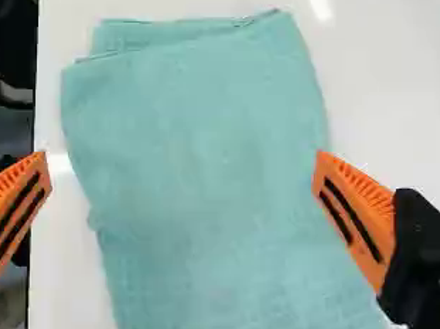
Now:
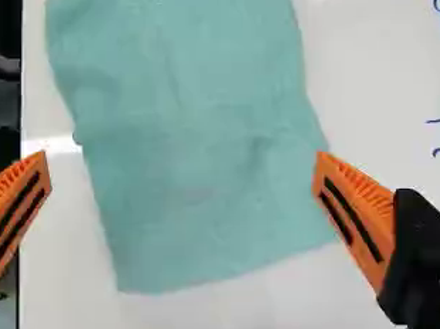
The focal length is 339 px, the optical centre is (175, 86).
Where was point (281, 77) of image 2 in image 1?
[306, 160]
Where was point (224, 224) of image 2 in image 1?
out of view
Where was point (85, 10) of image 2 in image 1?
[103, 82]
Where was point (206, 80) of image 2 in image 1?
[228, 162]
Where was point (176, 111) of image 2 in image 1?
[197, 197]
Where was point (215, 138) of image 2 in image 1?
[238, 229]
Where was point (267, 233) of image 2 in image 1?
out of view
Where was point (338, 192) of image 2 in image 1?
on the gripper
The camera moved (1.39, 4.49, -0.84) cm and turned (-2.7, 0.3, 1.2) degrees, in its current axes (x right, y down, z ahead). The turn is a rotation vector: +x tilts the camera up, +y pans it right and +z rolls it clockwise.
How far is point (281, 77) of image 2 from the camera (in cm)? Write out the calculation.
In image 1: (306, 160)
Lens distortion: small
With the camera's turn undone = (306, 160) rotated by (2.7, -0.3, -1.2) degrees = (304, 141)
Shift in y = 141 - 77 = 64 px
Pixels from centre = 141 - 86 = 55 px
Depth = (focal length · move down - pixels from centre · move ahead) / shift = (339 · 4.49 - 55 · (-0.84)) / 64 = (1522.11 - (-46.2)) / 64 = 1568.31 / 64 = 24.5 cm
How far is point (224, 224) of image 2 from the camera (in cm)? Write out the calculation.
In image 1: out of view, so can't triangulate
Depth ≈ 20.8 cm
